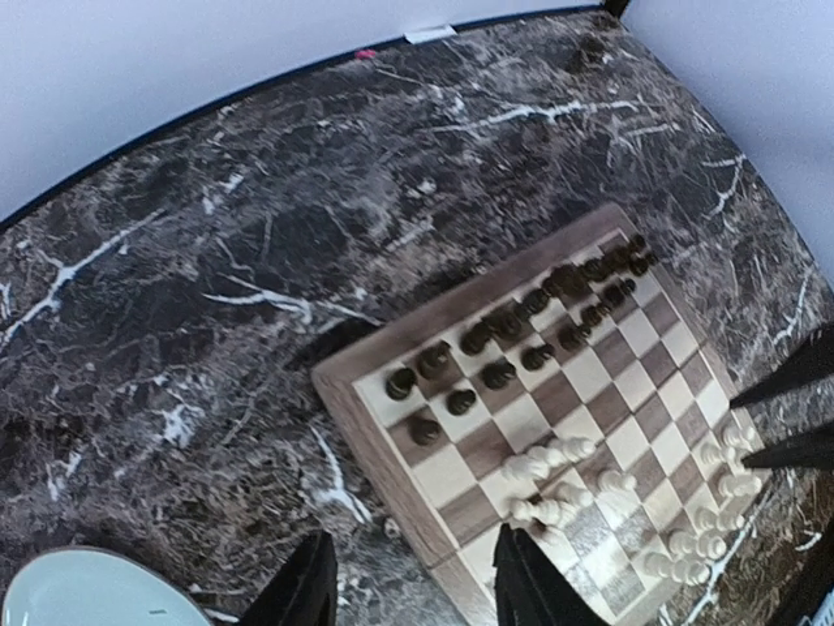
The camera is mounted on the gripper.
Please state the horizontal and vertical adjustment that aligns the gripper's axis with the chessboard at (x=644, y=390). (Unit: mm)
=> 173 millimeters right, then 84 millimeters down
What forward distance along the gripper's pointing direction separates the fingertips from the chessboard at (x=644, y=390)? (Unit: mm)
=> Roughly 186 millimeters
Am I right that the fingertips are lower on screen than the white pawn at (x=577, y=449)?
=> Yes
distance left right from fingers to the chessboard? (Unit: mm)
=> 173 millimeters right
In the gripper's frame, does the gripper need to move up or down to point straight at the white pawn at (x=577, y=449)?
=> Down
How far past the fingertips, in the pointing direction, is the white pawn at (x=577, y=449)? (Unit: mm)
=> Roughly 123 millimeters
